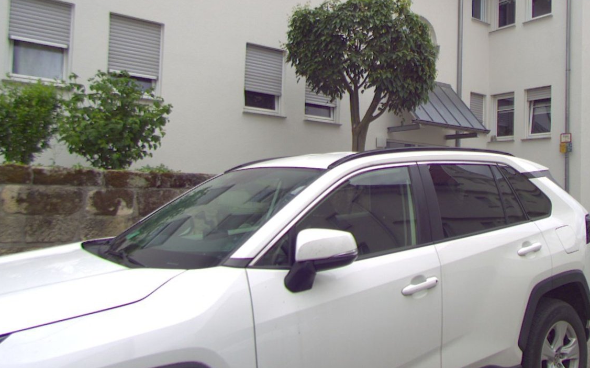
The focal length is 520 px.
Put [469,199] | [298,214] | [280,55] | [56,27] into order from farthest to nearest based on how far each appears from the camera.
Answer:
[280,55], [56,27], [298,214], [469,199]

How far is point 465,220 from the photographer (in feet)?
12.1

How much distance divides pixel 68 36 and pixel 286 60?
12.1 ft

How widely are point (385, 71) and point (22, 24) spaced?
5257mm

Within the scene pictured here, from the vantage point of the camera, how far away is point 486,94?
1297 cm

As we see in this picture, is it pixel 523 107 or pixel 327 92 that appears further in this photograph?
pixel 523 107

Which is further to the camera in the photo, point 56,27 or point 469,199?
point 56,27

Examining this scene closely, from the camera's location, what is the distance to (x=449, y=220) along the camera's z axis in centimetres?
375

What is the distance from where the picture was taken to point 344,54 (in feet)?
25.6

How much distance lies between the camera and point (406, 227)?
4143 millimetres

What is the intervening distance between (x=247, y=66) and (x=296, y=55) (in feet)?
3.70

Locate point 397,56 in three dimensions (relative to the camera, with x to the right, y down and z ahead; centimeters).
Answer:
(157, -186, 774)

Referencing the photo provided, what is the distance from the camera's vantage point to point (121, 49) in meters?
8.34

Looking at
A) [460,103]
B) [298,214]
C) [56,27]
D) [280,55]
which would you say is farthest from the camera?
[460,103]

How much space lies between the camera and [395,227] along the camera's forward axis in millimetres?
4249

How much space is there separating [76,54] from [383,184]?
6450 millimetres

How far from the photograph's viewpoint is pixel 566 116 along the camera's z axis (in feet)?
36.7

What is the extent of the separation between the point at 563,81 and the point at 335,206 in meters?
9.83

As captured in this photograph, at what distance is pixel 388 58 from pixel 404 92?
0.58 meters

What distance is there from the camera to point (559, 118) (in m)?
11.3

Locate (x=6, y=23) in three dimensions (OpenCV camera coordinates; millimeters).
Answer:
(-3959, -2139, 7479)

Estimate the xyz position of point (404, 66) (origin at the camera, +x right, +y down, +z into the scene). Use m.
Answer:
(1.71, -1.76, 7.92)

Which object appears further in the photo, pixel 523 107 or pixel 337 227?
pixel 523 107
